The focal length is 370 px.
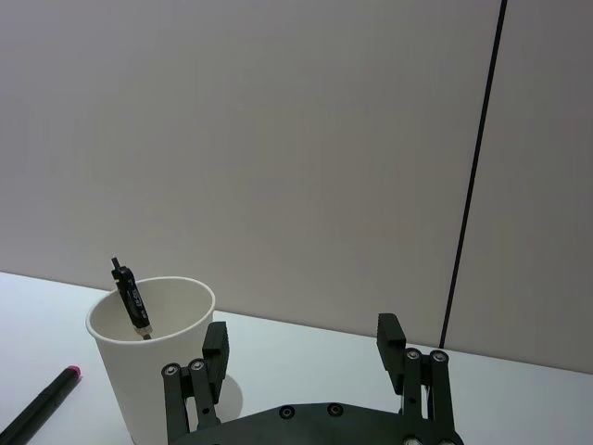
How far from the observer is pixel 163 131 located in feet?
1.280

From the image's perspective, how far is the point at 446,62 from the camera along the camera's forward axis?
291mm

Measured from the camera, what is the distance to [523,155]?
0.301m

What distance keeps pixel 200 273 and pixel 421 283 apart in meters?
0.259

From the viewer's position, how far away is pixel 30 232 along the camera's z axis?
50.9 centimetres

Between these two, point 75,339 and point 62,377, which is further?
point 75,339

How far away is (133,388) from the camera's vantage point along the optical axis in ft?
0.799

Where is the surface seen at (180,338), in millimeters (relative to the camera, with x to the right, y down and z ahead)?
(-74, 75, 236)

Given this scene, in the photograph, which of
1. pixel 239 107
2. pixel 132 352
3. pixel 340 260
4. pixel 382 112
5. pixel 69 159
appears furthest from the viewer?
pixel 69 159

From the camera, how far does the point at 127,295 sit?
0.281 m

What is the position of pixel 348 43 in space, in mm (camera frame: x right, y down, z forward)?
(46, -152, 306)

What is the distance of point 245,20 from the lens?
32.3 cm

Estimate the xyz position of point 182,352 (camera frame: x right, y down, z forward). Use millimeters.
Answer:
(-73, 86, 240)

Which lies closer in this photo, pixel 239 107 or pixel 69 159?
pixel 239 107

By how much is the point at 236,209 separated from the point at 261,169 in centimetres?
5.7

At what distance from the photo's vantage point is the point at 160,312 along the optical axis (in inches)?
11.94

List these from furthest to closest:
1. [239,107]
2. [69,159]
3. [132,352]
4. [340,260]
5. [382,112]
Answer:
1. [69,159]
2. [340,260]
3. [239,107]
4. [382,112]
5. [132,352]

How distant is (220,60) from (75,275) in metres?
0.379

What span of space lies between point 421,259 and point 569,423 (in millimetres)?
189

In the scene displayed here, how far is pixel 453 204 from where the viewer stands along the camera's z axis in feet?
1.095

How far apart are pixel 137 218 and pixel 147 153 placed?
88mm

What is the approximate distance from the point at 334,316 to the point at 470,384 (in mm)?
152

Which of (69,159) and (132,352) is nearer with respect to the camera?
(132,352)
